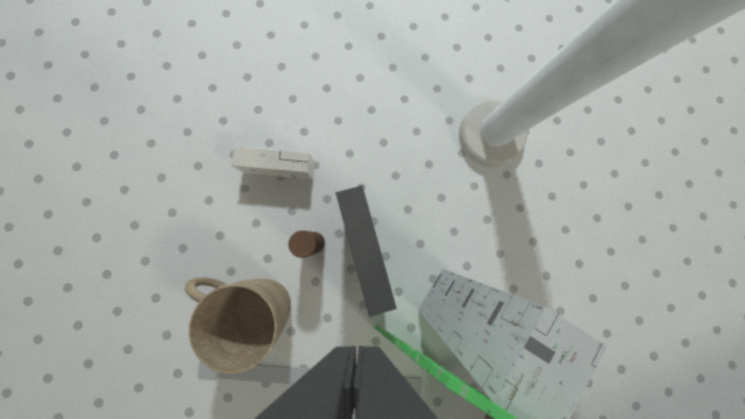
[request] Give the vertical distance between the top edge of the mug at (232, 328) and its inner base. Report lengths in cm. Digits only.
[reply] 9.5
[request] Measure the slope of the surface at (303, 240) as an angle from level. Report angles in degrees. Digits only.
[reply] 0
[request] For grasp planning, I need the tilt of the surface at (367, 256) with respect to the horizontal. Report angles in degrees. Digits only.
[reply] 0
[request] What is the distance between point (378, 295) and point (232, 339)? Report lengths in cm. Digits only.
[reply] 21.0
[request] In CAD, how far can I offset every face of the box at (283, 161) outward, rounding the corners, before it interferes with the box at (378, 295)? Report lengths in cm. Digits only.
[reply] 5.9
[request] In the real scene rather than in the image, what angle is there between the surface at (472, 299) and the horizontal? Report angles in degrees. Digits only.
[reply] 90
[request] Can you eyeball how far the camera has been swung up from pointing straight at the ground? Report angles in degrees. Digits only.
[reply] 6
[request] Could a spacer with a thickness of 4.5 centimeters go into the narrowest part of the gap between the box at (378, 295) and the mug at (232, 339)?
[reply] yes
